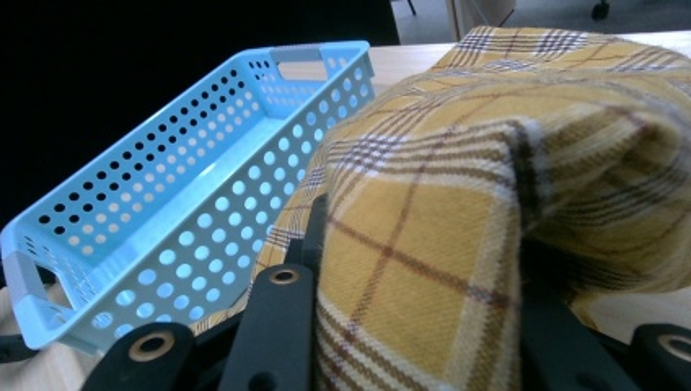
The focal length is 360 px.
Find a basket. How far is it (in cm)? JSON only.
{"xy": [145, 232], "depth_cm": 37.2}
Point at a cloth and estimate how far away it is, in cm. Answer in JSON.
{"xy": [522, 145], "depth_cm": 5.7}
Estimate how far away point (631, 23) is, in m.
1.453
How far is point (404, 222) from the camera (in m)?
0.064
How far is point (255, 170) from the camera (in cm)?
23.9
